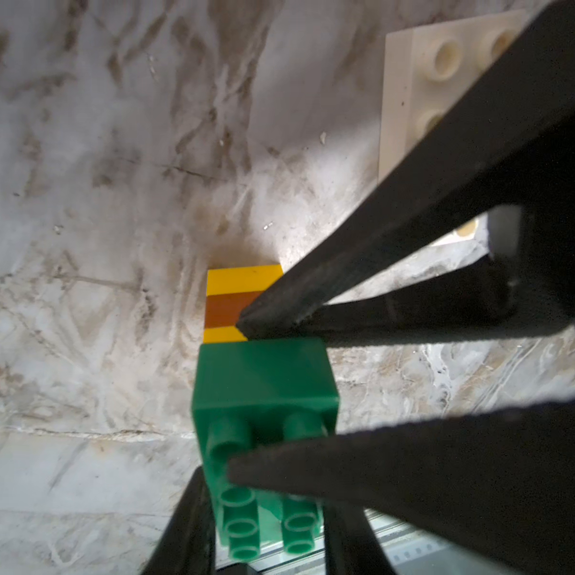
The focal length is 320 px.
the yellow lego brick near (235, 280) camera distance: 128 mm
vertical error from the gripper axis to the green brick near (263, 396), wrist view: Up by 40 mm
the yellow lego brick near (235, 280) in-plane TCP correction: Left by 14 mm, up by 36 mm
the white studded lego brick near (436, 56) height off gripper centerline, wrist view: Up by 105 mm
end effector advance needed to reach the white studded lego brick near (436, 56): 56 mm
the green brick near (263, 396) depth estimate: 68 mm
